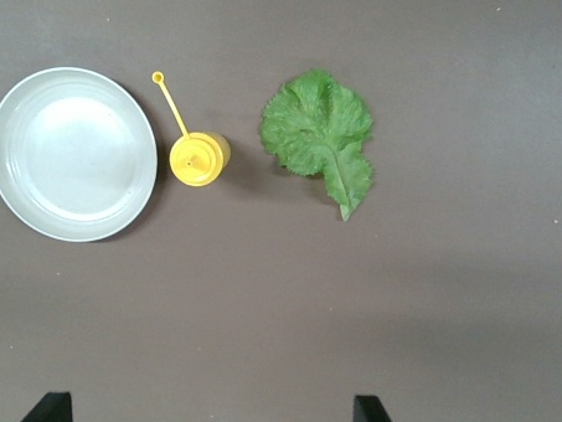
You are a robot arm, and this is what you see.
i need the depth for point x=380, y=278 58.9 cm
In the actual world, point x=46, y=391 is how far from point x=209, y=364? 22.3 cm
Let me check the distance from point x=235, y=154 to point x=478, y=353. 38.8 cm
